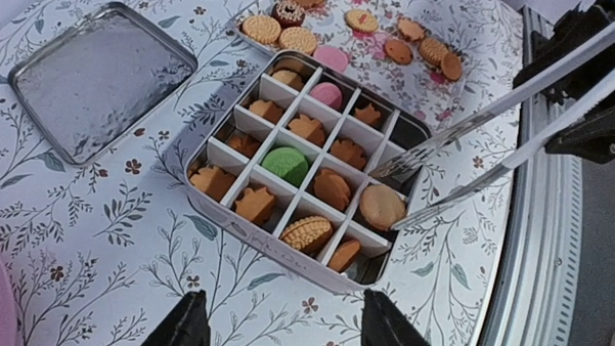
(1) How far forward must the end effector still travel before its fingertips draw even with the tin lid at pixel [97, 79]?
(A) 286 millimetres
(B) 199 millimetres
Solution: A
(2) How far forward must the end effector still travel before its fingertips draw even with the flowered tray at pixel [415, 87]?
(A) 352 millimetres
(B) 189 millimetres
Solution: A
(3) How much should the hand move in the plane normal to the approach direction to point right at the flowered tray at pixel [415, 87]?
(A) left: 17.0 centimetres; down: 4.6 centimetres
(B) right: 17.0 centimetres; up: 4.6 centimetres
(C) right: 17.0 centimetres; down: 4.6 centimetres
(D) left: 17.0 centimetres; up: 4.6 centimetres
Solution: C
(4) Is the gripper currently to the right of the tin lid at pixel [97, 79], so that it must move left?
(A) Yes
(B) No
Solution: A
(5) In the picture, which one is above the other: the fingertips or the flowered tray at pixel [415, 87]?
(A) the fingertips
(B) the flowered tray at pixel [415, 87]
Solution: B
